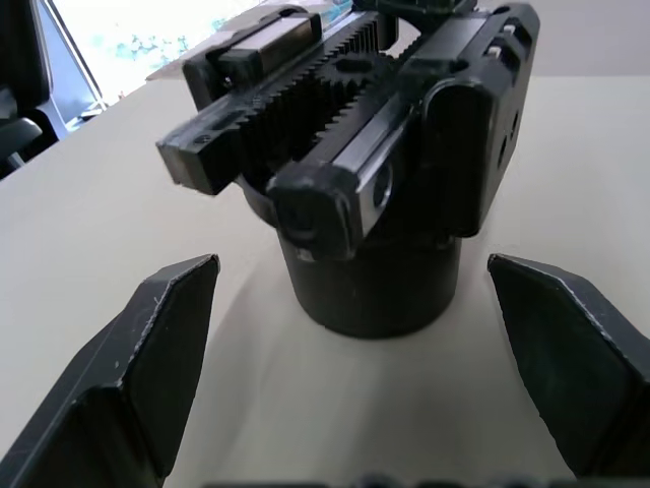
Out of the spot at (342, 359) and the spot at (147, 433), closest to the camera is the spot at (147, 433).
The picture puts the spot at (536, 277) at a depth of 0.079 m.
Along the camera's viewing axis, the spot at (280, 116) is 0.068 m out.
